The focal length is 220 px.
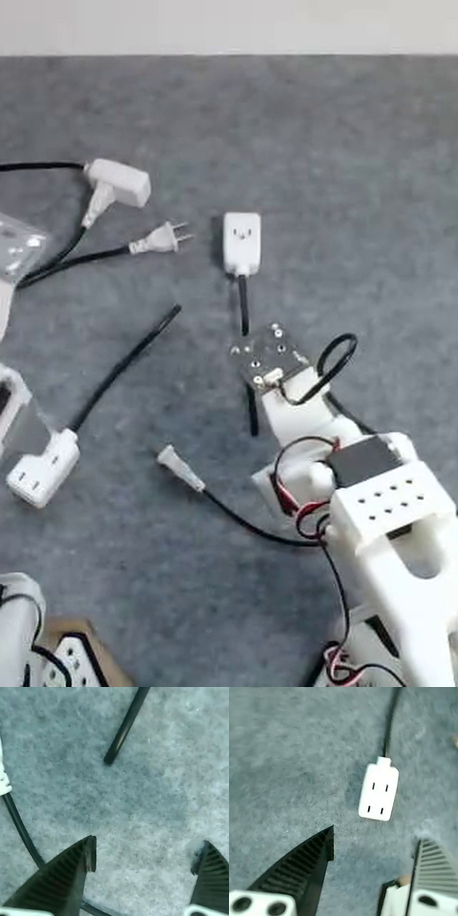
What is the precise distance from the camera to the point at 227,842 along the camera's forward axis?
0.135 metres

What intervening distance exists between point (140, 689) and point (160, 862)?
0.098 meters

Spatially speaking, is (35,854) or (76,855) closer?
(76,855)

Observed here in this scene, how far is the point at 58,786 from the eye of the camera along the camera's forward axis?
12.6 centimetres

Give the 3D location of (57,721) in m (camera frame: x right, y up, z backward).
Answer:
(-0.030, 0.043, -0.121)

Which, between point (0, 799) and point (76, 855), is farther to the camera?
point (0, 799)

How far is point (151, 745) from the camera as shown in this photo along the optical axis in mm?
124

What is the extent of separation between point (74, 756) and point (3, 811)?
0.168ft

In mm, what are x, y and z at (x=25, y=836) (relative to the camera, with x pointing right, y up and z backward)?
(-50, -20, -127)

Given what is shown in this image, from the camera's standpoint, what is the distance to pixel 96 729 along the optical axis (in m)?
0.122

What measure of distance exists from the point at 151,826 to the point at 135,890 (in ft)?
0.136

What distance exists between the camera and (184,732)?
0.404 feet

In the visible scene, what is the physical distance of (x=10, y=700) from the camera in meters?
0.118

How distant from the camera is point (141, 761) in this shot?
125mm

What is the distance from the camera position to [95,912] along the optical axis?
137 mm

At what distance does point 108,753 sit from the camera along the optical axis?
0.402ft

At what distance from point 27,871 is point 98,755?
3.16 inches

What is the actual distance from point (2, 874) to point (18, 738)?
0.262 ft

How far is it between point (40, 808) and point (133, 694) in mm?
81

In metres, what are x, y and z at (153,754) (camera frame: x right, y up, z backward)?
(0.022, 0.026, -0.125)

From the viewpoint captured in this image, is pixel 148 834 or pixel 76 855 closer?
pixel 76 855
